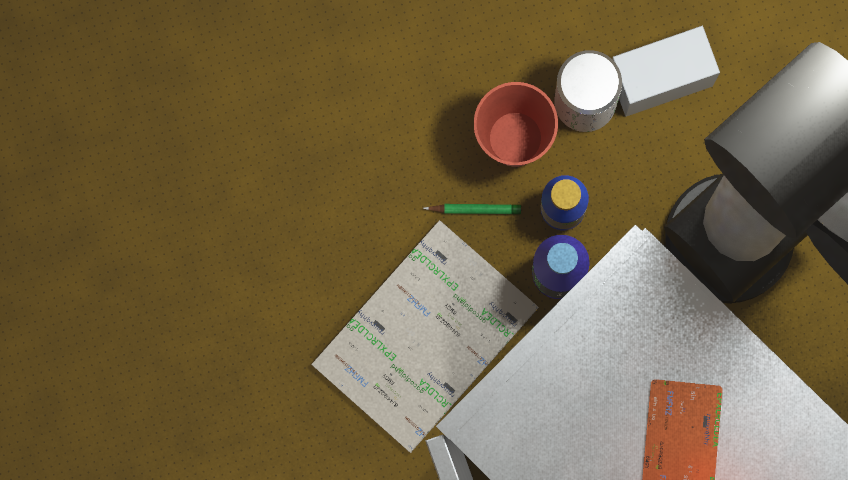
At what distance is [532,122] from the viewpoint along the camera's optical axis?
7.530 feet

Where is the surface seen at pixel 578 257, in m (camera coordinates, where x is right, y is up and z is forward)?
(0.154, -0.017, 2.148)

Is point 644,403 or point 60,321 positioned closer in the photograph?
point 644,403

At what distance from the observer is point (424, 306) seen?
7.459ft

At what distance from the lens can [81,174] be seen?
2.31m

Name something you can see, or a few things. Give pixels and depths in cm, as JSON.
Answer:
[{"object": "can", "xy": [587, 90], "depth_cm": 217.7}]

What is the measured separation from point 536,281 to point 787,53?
0.37 metres

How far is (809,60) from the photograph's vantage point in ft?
5.30

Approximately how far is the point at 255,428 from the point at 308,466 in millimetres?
69

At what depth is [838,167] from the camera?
1.60 m

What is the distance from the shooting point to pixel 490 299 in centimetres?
227.2

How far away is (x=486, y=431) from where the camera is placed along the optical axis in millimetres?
1628

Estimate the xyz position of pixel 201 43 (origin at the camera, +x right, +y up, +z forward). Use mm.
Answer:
(-240, 212, 2322)

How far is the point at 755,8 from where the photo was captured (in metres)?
2.30

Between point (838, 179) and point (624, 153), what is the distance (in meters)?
0.70

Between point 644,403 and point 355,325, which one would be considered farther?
point 355,325

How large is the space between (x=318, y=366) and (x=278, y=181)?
20.3 centimetres

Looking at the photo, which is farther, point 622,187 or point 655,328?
point 622,187
